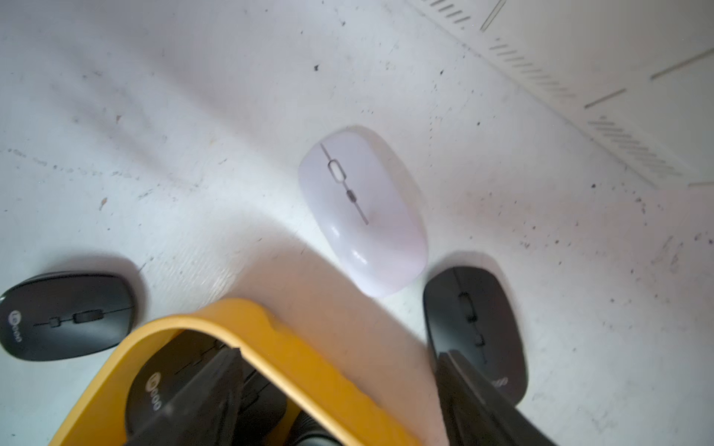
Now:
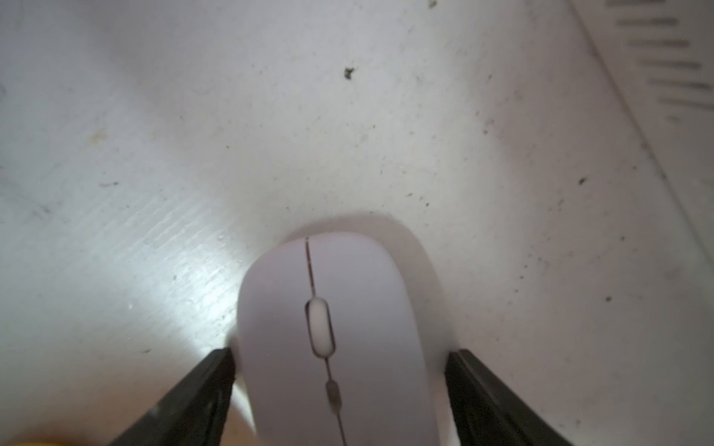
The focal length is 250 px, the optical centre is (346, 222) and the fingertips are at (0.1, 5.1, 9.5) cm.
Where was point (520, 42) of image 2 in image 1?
[388, 23]
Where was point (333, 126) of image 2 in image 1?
[316, 94]
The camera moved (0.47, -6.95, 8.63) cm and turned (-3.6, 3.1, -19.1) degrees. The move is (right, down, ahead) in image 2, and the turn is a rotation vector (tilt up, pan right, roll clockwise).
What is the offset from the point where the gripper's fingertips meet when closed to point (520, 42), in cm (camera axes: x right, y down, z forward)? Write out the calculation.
In image 1: (388, 23)
Lens distortion: small, but non-square pixels can throw off triangulation
Depth by eye ≈ 8.4 cm
Right of the camera ≈ 5.8 cm
Down from the camera ≈ -5.6 cm
From the fingertips = (right, down, depth) − fingertips = (5.8, -5.6, 8.4) − (0.1, 5.1, 9.5) = (5.7, -10.7, -1.1) cm
Would closing now pinch that exact spot? no
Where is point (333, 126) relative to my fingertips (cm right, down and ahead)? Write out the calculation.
In image 1: (316, 94)
Lens distortion: small, but non-square pixels can throw off triangulation
Depth by eye ≈ 8.7 cm
Right of the camera ≈ -0.5 cm
Down from the camera ≈ -3.1 cm
From the fingertips = (right, down, depth) − fingertips = (-0.5, -3.1, 8.7) − (0.1, 5.1, 9.5) = (-0.6, -8.2, -0.8) cm
Would closing now pinch that exact spot? no
